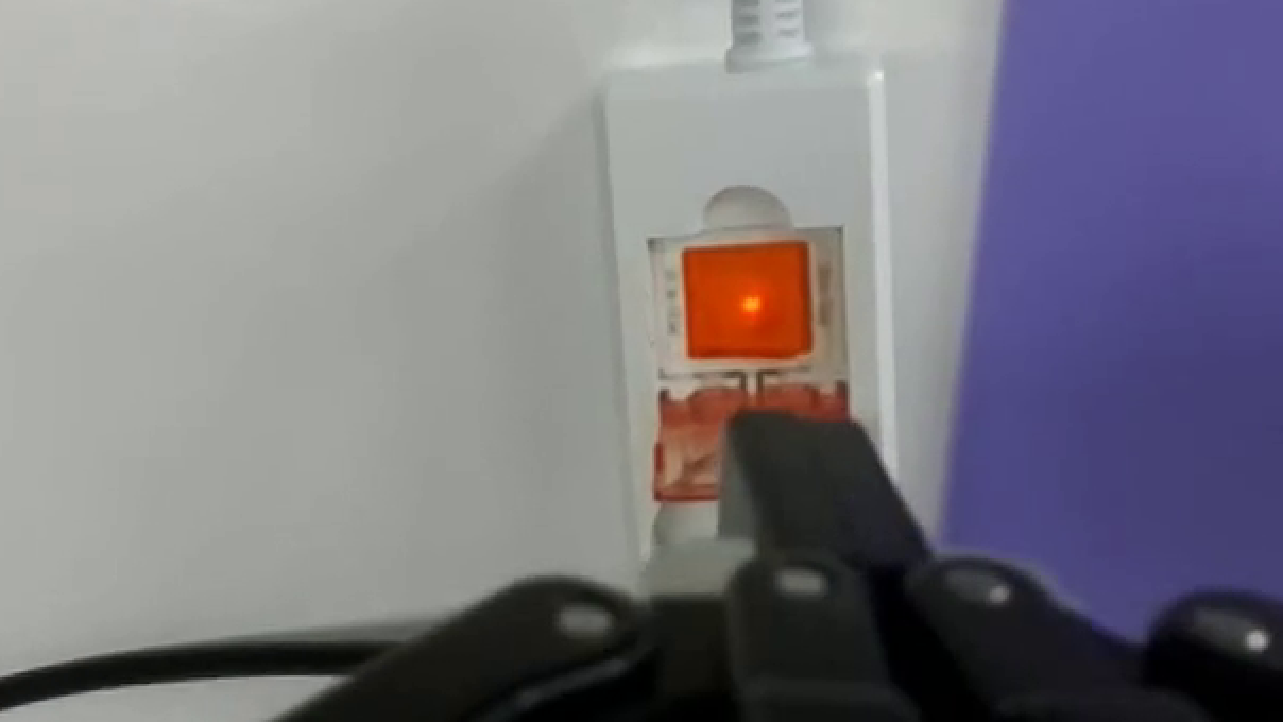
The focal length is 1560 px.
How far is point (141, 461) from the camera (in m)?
0.333
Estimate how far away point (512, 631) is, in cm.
11.9
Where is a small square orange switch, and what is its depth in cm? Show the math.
Position in the image: (744, 277)
Endpoints: (684, 306), (809, 297)
Apparent span = √((809 − 684)² + (306 − 297)²) = 125 px
Actual span ≈ 2.1 cm
Distance = focal length × actual span / apparent span = 1560 × 2.1 / 125 = 26.2 cm
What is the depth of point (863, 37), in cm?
29.1
